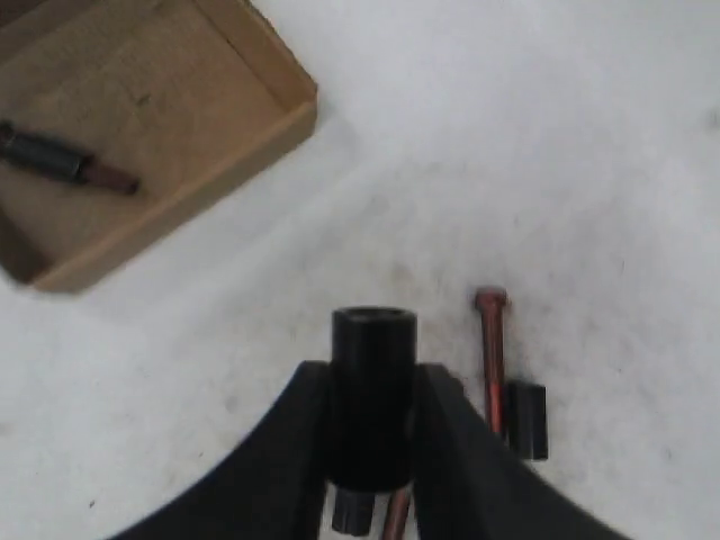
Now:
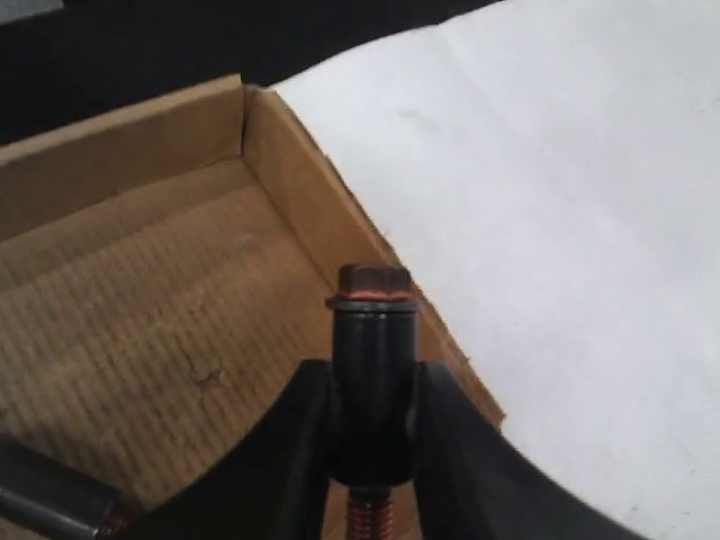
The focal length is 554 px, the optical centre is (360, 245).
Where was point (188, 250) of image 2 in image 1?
[119, 18]
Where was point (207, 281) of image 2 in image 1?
[134, 38]
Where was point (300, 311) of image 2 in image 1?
[203, 51]
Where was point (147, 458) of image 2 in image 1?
[107, 147]
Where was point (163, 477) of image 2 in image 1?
[118, 156]
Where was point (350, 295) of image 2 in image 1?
moved
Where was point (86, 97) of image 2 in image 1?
out of view
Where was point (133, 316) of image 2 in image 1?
[87, 65]
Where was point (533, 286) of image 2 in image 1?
out of view
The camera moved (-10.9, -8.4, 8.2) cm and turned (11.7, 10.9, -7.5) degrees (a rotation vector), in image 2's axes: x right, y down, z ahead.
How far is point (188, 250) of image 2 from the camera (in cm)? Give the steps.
Same point in image 1: (119, 18)
Lens distortion: small
Corrected for the turn = (119, 18) rotated by (-11.7, -10.9, 7.5) degrees = (30, 89)
Parallax in y = 89 - 250 = -161 px
Pixels from centre = 89 - 245 = -156 px
Depth = (focal length * move down - pixels from centre * move ahead) / parallax = (554 * (-8.4) - (-156) * 8.2) / (-161) = (-4653.6 - (-1279.2)) / (-161) = -3374.4 / (-161) = 21.0 cm
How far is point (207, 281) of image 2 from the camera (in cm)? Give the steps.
Same point in image 1: (134, 38)
Lens distortion: small
Corrected for the turn = (134, 38) rotated by (-11.7, -10.9, 7.5) degrees = (42, 111)
Parallax in y = 111 - 281 = -170 px
Pixels from centre = 111 - 245 = -134 px
Depth = (focal length * move down - pixels from centre * move ahead) / parallax = (554 * (-8.4) - (-134) * 8.2) / (-170) = (-4653.6 - (-1098.8)) / (-170) = -3554.8 / (-170) = 20.9 cm
